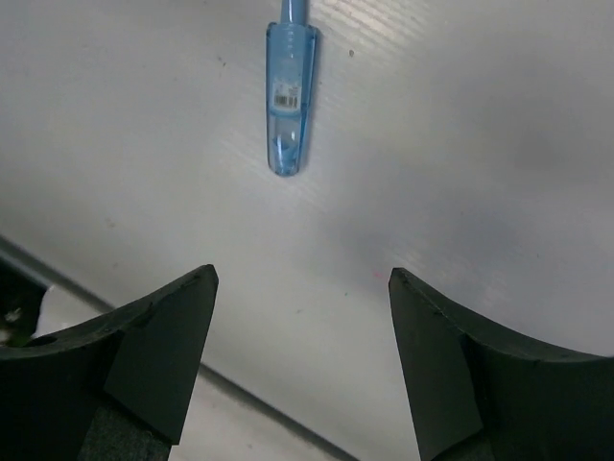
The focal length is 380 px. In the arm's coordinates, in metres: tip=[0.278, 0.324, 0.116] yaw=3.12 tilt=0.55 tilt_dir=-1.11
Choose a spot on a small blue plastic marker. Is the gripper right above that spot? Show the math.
Small blue plastic marker: at (291, 38)
Going straight down, the gripper lands at: (349, 201)
Gap right in the image ~ -0.031 m
Gap up in the image ~ 0.090 m
Image right, in the arm's axes = (cos(yaw), sin(yaw)) = (cos(3.12), sin(3.12)) = (-1.000, 0.022)
Image up, in the arm's axes = (-sin(yaw), cos(yaw)) = (-0.022, -1.000)
Move = gap right * image right + gap up * image up = -0.031 * (-1.000, 0.022) + 0.090 * (-0.022, -1.000) = (0.029, -0.091) m
Target = tip + move = (0.278, 0.324) + (0.029, -0.091) = (0.307, 0.233) m
Distance to move = sqrt(0.029**2 + (-0.091)**2) = 0.096 m
Lined up (within 0.02 m)? 0.096 >= 0.02, so no
